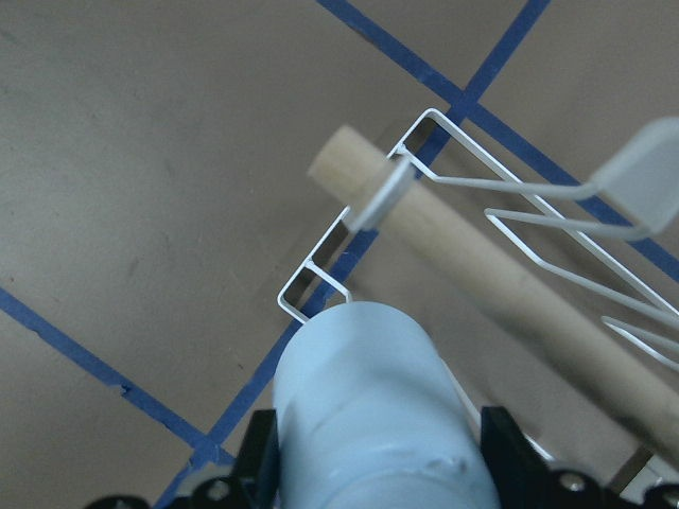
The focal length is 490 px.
Estimate the distance between the camera and the spot at (189, 326). (in mm)
roughly 275 millimeters
Give me the range from the camera to the cup at (371, 415). (in mm)
roughly 132 millimeters
distance camera the spot at (27, 136)
(in mm)
roughly 268 millimeters
Say whether the spot at (56, 290) is located less than 210 millimeters from the camera that shot this. Yes or no?
no
